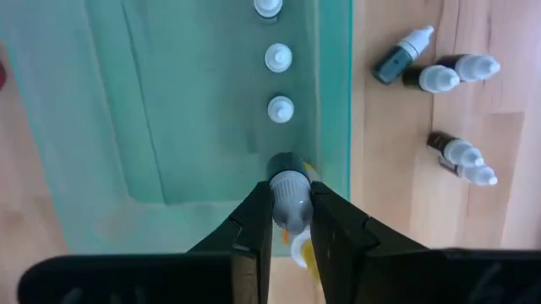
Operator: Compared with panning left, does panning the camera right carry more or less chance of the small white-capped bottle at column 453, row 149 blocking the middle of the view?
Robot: more
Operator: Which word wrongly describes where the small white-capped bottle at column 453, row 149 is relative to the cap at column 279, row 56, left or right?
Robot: left
